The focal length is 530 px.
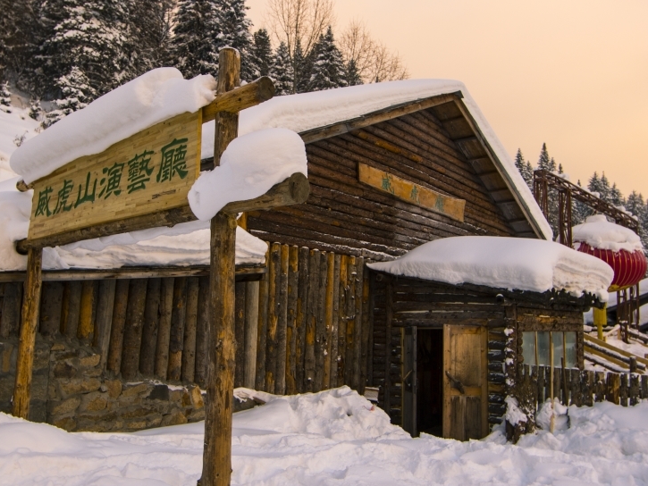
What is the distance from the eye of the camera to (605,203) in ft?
80.7

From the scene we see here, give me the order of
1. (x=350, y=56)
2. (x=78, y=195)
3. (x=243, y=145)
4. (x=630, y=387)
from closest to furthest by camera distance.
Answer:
(x=243, y=145), (x=78, y=195), (x=630, y=387), (x=350, y=56)

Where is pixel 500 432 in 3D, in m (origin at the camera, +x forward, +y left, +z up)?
(9.30, -3.01, -3.26)

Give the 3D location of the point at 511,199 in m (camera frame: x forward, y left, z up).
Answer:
(15.03, -5.15, 1.19)

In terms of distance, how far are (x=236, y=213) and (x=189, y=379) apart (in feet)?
13.1

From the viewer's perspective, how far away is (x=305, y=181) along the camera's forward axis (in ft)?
10.8

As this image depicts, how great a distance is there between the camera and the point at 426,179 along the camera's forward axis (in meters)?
12.8

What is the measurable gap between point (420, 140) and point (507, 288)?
460 cm

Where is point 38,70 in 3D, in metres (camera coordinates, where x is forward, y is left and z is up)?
(34.84, 19.16, 11.62)

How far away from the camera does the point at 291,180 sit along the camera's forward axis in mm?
3235

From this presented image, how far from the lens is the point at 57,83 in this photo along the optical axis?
28.1 metres

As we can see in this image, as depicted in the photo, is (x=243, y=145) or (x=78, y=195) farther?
(x=78, y=195)

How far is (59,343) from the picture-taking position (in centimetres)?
593

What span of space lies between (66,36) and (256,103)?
3115 centimetres

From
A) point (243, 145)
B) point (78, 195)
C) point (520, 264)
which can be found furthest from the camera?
point (520, 264)

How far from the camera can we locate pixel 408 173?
12.3 m

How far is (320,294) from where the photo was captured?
32.7 feet

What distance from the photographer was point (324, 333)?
9.94m

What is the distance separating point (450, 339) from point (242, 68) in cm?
2680

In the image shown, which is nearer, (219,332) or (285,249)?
(219,332)

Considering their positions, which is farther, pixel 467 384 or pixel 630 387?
pixel 467 384

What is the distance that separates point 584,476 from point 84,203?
594 centimetres

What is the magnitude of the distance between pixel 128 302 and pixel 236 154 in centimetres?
404
